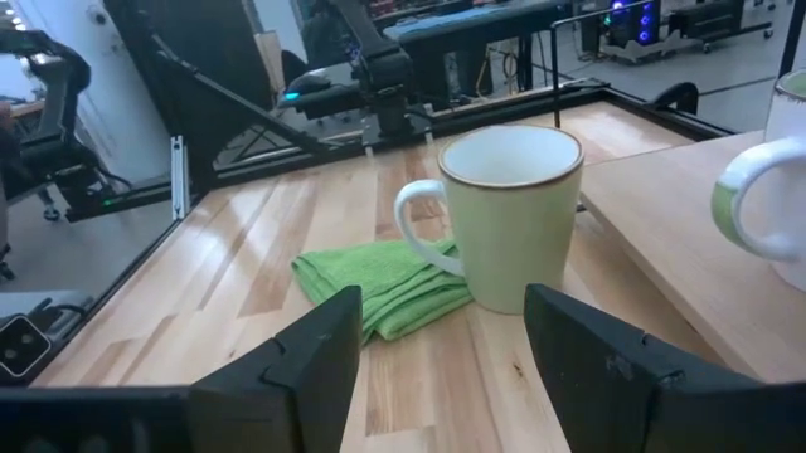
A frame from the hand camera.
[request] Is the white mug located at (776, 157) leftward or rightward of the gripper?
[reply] Right.
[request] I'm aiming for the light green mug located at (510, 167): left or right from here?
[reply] Right.
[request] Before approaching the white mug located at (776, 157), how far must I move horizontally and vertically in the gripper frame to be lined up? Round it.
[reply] 15 centimeters to the right; 2 centimeters up.
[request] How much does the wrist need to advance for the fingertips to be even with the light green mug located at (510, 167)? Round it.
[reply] 20 centimeters.
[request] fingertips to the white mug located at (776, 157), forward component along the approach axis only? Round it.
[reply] 8 centimeters.
